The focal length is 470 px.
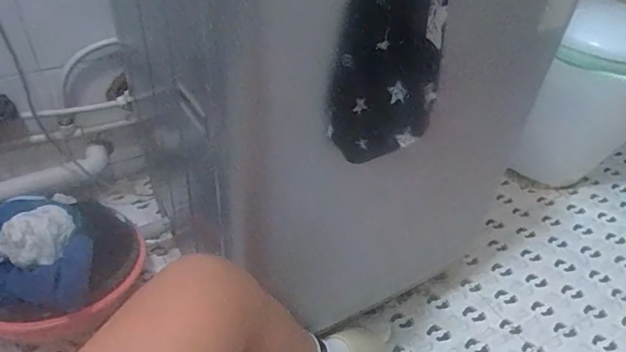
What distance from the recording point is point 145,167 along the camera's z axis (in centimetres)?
125.5

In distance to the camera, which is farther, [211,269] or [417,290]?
[417,290]

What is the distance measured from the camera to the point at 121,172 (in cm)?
124.6

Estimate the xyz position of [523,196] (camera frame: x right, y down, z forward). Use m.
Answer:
(0.572, 0.057, 1.296)

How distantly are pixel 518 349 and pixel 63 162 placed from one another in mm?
1134

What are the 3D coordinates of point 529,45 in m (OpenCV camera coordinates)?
(0.296, -0.178, 0.655)

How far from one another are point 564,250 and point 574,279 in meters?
0.090

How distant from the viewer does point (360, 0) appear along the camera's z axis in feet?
1.423

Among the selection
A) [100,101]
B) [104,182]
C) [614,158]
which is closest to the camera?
[100,101]

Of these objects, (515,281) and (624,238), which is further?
(624,238)

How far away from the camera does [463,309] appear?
101.7 centimetres

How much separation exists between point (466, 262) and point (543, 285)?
173 millimetres

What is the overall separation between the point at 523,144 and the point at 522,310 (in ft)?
1.657

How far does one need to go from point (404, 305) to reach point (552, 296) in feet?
1.109

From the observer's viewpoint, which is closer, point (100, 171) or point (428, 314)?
point (428, 314)

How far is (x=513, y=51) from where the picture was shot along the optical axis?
2.162ft

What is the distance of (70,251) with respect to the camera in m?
0.839

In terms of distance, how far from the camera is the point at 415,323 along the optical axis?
993 millimetres

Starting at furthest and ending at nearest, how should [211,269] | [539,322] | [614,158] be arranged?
[614,158]
[539,322]
[211,269]

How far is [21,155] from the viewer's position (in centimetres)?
111.7

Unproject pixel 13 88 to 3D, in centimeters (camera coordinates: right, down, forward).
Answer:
(-66.0, -19.4, 102.4)

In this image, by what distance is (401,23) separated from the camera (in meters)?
0.456

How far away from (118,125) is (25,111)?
8.05 inches
